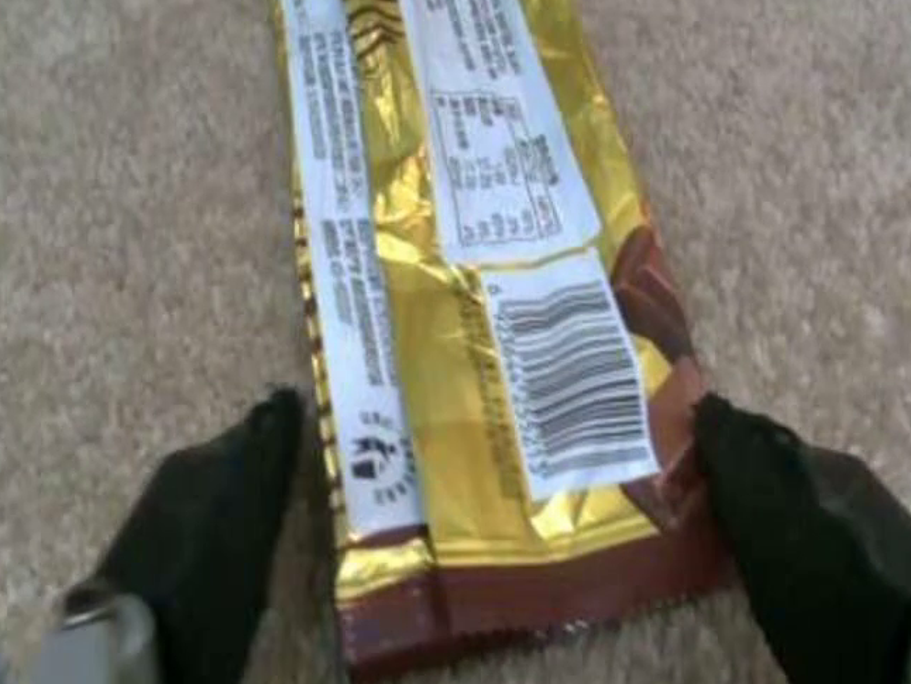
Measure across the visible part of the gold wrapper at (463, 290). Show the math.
Physical size ≈ 7.3 cm
Opposite edges: (303, 309), (667, 268)
Size in pixels = √((667 − 303)² + (309 − 268)²) = 366 px
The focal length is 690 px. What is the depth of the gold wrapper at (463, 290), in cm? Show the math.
Distance from the camera = focal length × physical size ÷ size in pixels = 690 × 7.3 ÷ 366 = 13.8 cm
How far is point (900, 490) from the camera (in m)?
0.128
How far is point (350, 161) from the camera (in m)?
0.144
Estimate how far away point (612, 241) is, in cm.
14.1
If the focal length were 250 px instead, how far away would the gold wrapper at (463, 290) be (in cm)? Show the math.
Distance from the camera = focal length × physical size ÷ size in pixels = 250 × 7.3 ÷ 366 = 5.0 cm
